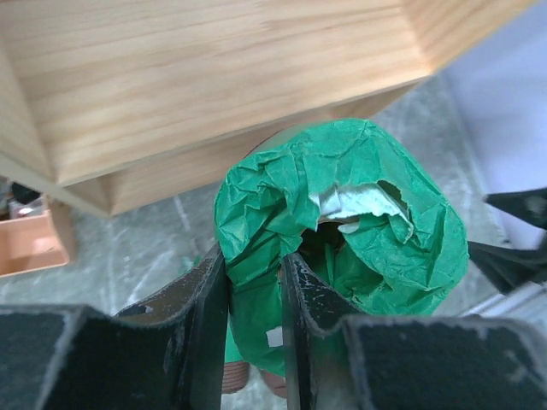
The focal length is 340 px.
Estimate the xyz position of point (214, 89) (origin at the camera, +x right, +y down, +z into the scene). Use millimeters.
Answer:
(-50, -102, 288)

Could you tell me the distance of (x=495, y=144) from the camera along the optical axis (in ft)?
2.30

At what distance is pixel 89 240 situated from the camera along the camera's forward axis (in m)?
0.50

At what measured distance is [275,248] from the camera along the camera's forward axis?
0.12 metres

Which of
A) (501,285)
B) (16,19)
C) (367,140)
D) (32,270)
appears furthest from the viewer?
(32,270)

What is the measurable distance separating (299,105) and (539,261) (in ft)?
1.00

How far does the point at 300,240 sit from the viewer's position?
12.0 cm

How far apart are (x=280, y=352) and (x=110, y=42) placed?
26.8cm

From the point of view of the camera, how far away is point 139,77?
0.27 meters

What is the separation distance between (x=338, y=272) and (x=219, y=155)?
0.39m

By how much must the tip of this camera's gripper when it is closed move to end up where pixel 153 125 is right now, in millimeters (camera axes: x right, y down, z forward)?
(-98, -85, 120)

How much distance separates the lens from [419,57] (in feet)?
1.16

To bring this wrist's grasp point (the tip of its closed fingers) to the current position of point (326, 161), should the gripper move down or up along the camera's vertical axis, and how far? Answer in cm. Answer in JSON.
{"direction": "up", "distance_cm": 3.4}

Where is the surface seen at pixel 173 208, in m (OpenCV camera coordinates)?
(-0.159, 0.003, 0.535)

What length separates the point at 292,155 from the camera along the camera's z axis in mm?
110

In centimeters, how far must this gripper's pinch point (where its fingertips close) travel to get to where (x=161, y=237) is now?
41.5

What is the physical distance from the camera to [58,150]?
24.6cm

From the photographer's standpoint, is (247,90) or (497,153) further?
(497,153)

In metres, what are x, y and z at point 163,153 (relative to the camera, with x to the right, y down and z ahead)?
(-0.088, -0.044, 0.271)

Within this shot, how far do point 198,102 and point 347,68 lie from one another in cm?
15.1

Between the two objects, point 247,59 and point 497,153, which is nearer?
point 247,59

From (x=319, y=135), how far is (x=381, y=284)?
2.54 inches

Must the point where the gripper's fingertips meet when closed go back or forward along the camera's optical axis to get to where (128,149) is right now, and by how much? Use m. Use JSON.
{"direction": "forward", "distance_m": 0.112}

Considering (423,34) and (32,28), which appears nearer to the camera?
(32,28)

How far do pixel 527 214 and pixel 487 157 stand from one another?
348 mm

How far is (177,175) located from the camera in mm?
480

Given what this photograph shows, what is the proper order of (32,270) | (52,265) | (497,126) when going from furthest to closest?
(497,126), (52,265), (32,270)
